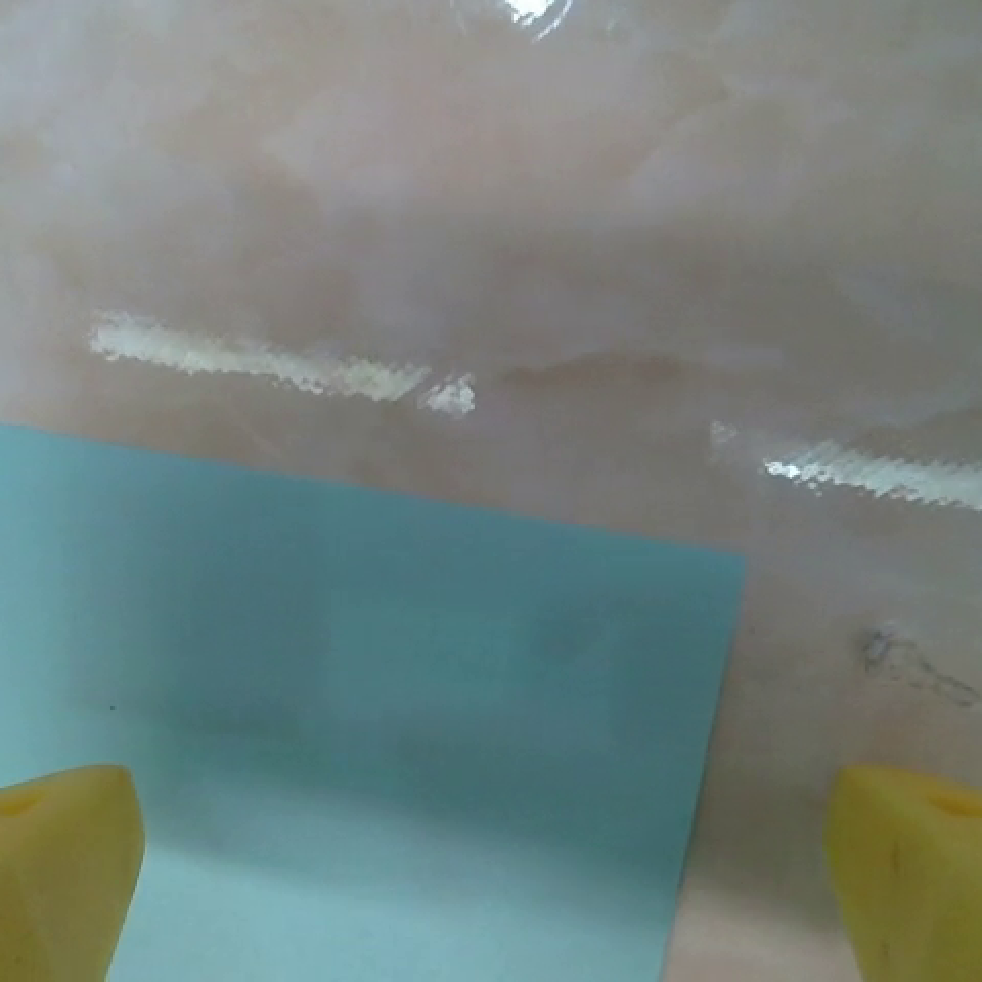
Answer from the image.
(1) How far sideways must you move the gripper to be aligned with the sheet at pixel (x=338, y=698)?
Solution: left by 1.9 cm
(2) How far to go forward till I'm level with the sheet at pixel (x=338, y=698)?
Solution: 1.3 cm
